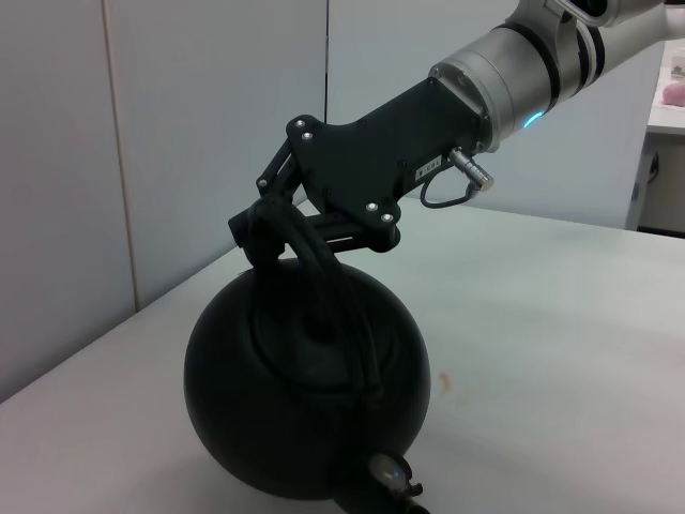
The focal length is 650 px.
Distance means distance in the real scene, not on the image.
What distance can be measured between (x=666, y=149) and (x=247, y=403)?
6.282ft

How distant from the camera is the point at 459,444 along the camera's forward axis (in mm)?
430

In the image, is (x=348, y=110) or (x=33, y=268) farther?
(x=348, y=110)

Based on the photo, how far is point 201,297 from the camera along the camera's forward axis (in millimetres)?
616

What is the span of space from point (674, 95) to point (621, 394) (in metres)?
1.706

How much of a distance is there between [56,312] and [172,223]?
14.7 centimetres

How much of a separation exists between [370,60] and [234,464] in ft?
2.103

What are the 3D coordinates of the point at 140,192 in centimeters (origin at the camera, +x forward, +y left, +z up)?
(56.5, 16.8, 5.8)

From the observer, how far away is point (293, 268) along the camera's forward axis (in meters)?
0.335

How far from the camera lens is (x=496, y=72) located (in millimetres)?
336

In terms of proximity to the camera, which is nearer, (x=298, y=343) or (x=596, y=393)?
(x=298, y=343)

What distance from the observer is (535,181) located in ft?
2.715

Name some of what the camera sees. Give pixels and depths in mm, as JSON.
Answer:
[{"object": "teapot", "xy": [305, 406], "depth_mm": 300}, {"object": "grey wall", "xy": [215, 129], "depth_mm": 650}, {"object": "handle", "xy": [337, 295], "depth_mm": 285}]

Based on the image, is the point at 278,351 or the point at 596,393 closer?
the point at 278,351

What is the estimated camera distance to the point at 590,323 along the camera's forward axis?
0.581 meters

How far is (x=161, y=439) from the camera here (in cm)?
43.1

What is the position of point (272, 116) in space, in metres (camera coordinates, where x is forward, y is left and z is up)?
(0.752, 0.072, 0.166)

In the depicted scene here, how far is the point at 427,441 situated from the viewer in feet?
1.416
